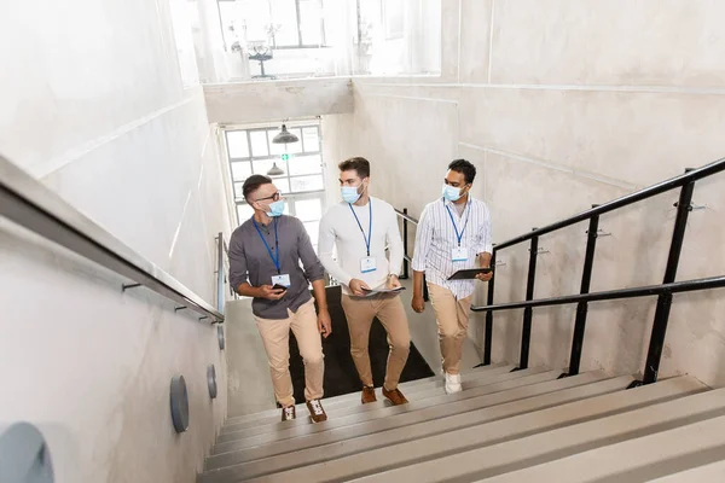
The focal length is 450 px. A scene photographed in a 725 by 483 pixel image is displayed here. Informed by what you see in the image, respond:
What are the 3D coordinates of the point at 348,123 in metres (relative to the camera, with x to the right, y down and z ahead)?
(-0.25, -2.08, 8.02)

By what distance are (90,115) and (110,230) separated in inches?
12.1

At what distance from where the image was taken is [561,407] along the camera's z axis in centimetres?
192

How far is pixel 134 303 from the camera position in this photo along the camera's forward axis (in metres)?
1.34

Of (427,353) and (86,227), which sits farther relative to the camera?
(427,353)

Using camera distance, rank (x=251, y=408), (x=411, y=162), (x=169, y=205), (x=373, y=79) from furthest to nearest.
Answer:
1. (x=373, y=79)
2. (x=411, y=162)
3. (x=251, y=408)
4. (x=169, y=205)

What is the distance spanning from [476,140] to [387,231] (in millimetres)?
1389

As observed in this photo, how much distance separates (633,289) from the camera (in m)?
2.05

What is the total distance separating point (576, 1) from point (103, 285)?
8.60 ft

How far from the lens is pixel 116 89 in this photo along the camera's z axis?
1515 millimetres

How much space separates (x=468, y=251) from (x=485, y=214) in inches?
10.0

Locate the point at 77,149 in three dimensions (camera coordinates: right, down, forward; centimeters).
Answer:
(-67, -22, 107)

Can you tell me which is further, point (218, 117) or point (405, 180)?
point (218, 117)

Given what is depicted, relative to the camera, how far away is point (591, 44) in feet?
7.79

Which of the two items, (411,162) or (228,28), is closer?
(411,162)

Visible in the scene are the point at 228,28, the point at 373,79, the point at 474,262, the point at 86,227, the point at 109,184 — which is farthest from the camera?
the point at 228,28

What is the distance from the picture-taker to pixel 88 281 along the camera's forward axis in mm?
1006

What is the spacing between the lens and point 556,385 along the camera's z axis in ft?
8.13

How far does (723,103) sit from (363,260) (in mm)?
1794

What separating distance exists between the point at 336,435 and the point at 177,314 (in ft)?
3.29

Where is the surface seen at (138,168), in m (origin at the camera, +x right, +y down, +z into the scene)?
(-0.79, -0.26, 1.61)

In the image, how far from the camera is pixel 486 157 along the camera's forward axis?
3.55m

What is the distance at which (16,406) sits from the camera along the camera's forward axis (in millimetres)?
701
